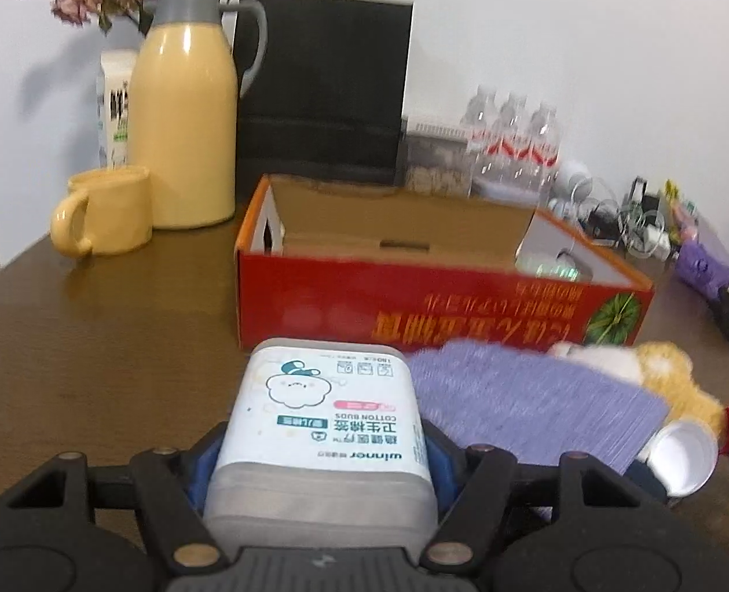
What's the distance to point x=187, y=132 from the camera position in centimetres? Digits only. 43.3
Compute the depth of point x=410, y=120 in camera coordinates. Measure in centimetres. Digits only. 55.5
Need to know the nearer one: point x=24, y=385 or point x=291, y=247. point x=24, y=385
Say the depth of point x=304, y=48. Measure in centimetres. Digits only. 54.0
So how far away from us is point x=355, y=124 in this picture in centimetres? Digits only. 59.1
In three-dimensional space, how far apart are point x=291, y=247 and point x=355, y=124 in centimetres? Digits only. 25.2
